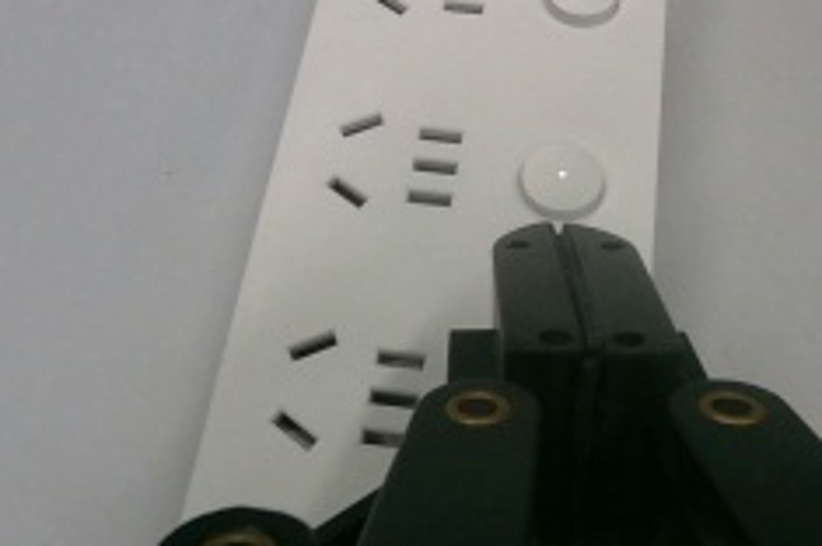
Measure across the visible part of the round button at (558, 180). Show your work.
Actual span ≈ 1.6 cm
Edge pixels: (519, 180), (606, 180)
Apparent span = 606 − 519 = 87 px
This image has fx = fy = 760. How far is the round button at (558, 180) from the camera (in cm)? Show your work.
Distance = focal length × actual span / apparent span = 760 × 1.6 / 87 = 14.0 cm
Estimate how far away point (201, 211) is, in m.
0.166
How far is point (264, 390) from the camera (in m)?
0.122
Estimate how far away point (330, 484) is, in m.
0.117
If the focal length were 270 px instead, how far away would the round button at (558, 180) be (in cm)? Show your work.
Distance = focal length × actual span / apparent span = 270 × 1.6 / 87 = 5.0 cm
